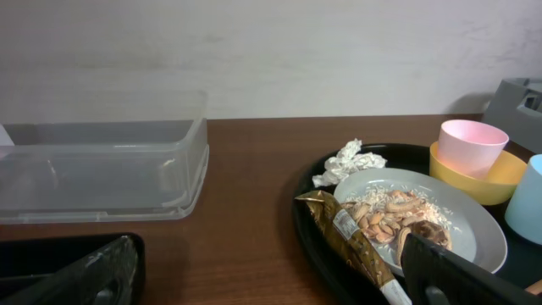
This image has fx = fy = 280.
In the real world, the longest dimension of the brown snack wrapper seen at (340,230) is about 0.13 m.
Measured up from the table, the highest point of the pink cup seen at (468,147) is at 0.09 m.
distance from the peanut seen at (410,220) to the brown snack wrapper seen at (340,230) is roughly 0.09 m
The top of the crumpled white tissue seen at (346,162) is 0.04 m above the table.
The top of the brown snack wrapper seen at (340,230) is 0.04 m above the table.
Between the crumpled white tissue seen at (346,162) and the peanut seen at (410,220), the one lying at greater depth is the crumpled white tissue.
